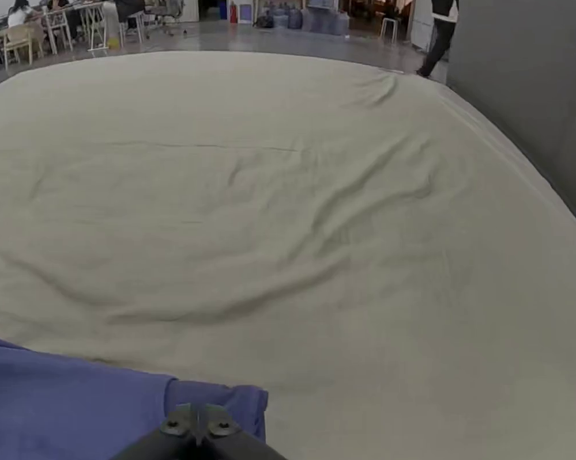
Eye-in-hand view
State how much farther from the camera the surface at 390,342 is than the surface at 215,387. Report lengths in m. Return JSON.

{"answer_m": 0.085}

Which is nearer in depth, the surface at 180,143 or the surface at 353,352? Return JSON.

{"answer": "surface at 353,352"}

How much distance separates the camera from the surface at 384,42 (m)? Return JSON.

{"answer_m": 5.813}

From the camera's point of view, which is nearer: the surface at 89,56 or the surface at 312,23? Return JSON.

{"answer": "surface at 89,56"}

